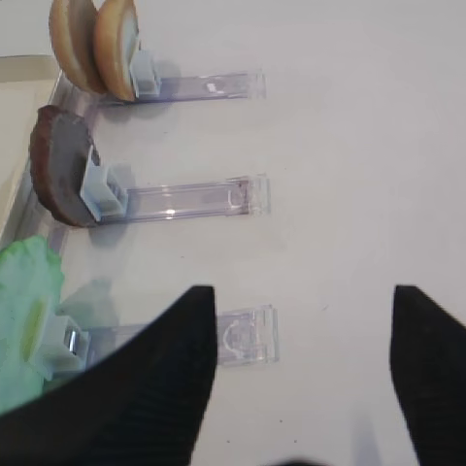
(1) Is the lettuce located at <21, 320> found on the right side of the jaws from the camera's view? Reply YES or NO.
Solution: NO
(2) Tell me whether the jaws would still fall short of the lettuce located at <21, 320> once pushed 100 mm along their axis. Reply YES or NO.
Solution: YES
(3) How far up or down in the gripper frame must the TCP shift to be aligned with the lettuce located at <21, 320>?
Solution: Should be 89 mm down.
